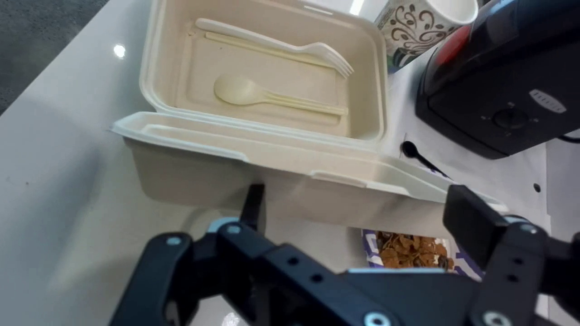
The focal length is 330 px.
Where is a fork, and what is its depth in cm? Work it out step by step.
Position in the image: (317, 49)
Edges: (222, 22), (351, 66)
Size in the image = √((351 − 222)² + (66 − 22)²) = 136 px
Real size ≈ 14.9 cm
Distance from the camera = focal length × real size ÷ size in the image = 330 × 14.9 ÷ 136 = 36.2 cm
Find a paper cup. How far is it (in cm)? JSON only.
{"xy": [415, 23], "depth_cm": 32.9}
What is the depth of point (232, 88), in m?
0.337
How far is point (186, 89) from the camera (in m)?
0.324
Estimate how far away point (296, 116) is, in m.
0.358
